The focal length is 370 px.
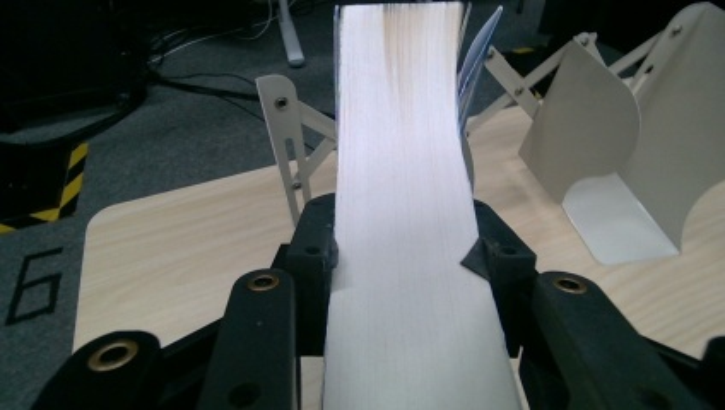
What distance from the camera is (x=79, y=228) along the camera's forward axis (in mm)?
1106

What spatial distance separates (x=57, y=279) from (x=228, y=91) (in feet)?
2.885

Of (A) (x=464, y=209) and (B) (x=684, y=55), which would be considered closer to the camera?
(A) (x=464, y=209)

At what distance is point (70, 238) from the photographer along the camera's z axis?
1.085 m

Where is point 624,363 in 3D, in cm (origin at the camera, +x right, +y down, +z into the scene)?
(3.7, 2.2, 5.2)

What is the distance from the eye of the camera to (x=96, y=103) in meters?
1.377

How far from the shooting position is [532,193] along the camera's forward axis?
1.305 feet

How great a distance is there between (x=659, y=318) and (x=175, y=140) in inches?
55.62

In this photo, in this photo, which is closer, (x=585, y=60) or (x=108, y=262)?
(x=585, y=60)

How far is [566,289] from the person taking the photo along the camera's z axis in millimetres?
70

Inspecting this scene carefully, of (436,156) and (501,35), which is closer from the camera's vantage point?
(436,156)

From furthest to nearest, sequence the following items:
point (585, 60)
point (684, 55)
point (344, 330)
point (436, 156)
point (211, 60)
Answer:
point (211, 60), point (684, 55), point (585, 60), point (436, 156), point (344, 330)

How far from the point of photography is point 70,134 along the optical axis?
1318mm

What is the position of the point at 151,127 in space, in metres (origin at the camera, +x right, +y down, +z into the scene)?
(-0.783, -0.289, 1.374)

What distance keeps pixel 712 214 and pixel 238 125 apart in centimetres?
133.1

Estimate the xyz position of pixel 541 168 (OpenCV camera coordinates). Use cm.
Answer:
(18.0, -3.7, 37.2)

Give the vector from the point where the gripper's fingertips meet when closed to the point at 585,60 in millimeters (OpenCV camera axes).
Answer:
(167, -122, 177)

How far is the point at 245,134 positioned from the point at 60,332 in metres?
0.793

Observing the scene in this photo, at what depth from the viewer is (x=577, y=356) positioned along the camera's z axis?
5.5 centimetres

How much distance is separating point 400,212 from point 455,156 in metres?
0.026

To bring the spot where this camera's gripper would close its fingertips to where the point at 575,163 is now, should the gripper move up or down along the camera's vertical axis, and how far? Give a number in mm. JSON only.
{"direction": "up", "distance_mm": 44}

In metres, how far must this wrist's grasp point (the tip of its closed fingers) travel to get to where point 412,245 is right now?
0.027

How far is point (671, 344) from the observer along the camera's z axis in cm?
30.2

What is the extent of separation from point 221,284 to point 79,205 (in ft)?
3.680

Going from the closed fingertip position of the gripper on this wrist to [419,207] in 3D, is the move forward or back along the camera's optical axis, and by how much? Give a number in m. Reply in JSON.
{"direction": "back", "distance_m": 0.020}

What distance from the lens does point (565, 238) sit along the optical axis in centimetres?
36.4

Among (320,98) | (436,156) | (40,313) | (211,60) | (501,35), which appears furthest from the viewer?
(501,35)
